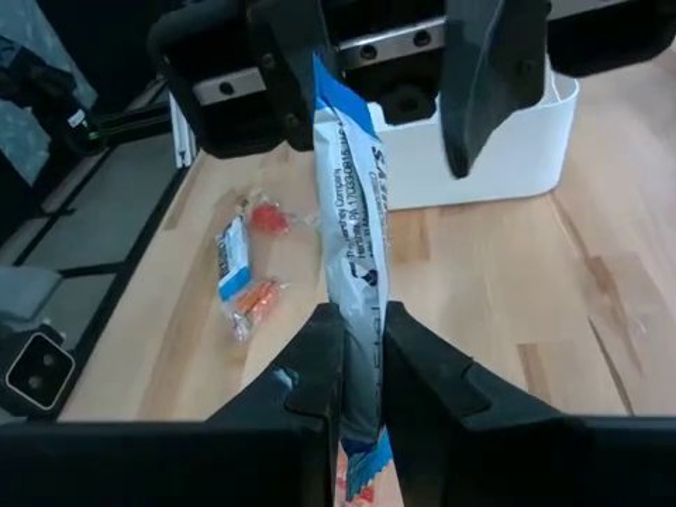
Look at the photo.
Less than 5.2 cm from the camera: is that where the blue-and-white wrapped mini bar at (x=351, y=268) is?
no

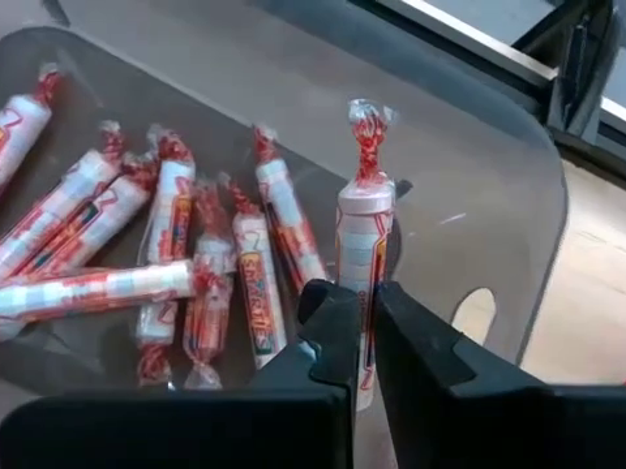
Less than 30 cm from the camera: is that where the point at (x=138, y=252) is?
yes

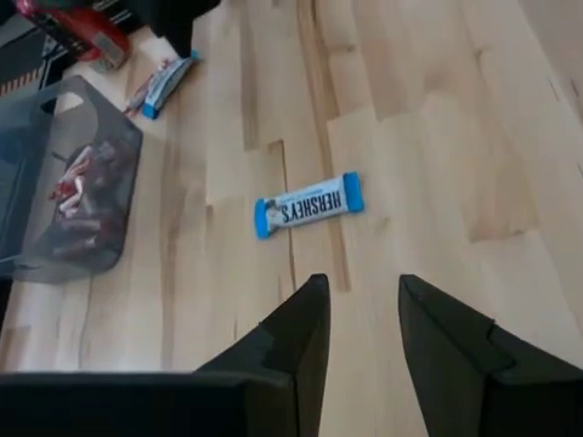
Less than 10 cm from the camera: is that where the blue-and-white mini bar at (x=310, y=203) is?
no

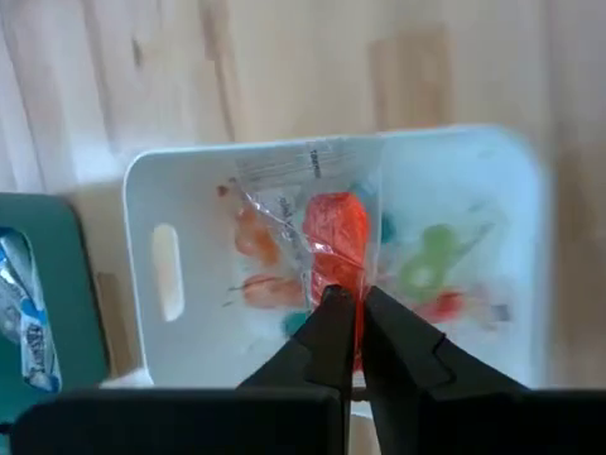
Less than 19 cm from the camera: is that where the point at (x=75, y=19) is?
no

